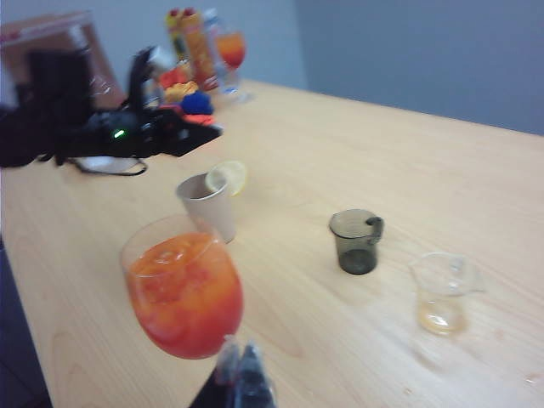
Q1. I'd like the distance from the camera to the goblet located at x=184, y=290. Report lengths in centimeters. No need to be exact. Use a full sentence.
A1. In camera coordinates, the goblet located at x=184, y=290 has a depth of 24 centimeters.

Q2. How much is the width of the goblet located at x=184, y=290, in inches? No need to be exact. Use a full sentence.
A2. The breadth of the goblet located at x=184, y=290 is about 3 inches.

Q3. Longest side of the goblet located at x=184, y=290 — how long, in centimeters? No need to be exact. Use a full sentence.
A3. The overall length of the goblet located at x=184, y=290 works out to 10 centimeters.

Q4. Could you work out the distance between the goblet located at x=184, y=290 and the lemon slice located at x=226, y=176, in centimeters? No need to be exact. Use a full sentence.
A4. The Euclidean distance from the goblet located at x=184, y=290 to the lemon slice located at x=226, y=176 measures 32 centimeters.

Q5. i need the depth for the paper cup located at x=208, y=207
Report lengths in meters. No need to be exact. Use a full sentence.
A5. Measured from the camera, the paper cup located at x=208, y=207 is 0.52 meters away.

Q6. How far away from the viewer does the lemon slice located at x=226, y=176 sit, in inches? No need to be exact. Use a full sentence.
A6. The range from the camera to the lemon slice located at x=226, y=176 is 21 inches.

